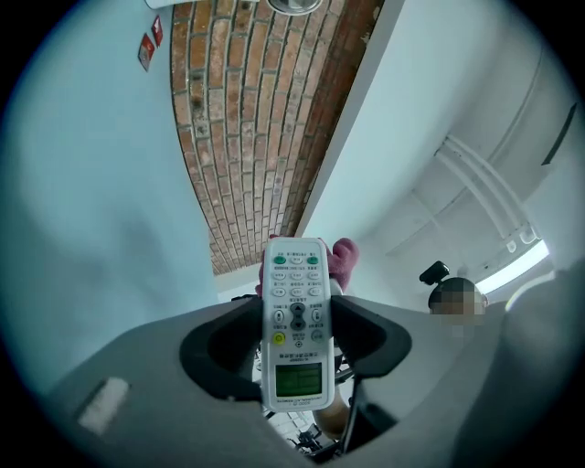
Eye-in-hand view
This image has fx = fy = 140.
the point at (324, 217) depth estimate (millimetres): 1024
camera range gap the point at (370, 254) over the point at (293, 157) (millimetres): 1472
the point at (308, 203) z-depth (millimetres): 929
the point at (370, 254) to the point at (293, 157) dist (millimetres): 2108
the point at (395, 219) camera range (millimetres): 2013
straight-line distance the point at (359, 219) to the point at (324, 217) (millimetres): 654
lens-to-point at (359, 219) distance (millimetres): 1445
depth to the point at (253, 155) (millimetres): 560
